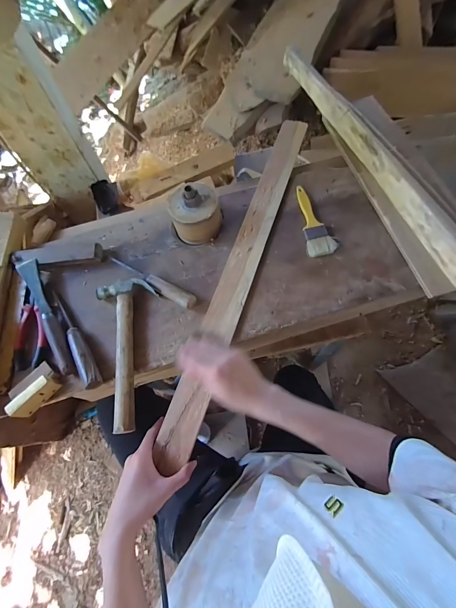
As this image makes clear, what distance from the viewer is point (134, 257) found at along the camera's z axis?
0.625m

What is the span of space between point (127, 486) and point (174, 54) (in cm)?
236.3

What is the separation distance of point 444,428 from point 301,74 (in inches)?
48.46

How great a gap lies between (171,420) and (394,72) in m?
2.062

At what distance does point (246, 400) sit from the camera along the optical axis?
1.481ft

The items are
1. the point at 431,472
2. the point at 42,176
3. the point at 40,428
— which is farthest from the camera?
the point at 40,428

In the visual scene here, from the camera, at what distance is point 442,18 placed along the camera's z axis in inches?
72.78

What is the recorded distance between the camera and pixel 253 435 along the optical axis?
113.0 cm

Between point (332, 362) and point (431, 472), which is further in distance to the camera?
point (332, 362)

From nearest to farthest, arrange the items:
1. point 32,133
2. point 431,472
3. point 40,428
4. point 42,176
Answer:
point 431,472 < point 32,133 < point 42,176 < point 40,428

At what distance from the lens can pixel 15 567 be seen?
1.212 meters

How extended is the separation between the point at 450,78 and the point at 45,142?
2.032 meters

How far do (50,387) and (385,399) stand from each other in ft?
3.770

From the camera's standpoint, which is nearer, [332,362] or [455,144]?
[332,362]

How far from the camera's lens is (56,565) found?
44.02 inches

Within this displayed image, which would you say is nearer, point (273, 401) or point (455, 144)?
point (273, 401)

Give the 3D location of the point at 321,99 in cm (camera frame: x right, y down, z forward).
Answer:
(22.3, -48.9, 69.0)

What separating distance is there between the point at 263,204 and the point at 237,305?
242 mm

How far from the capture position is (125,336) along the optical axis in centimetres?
54.0

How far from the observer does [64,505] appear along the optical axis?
1.182 m

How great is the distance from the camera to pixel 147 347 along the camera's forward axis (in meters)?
0.549

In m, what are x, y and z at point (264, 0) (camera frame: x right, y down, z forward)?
(0.227, -1.901, 1.809)

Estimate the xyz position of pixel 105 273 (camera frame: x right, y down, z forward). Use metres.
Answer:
(-0.261, -0.064, 0.613)
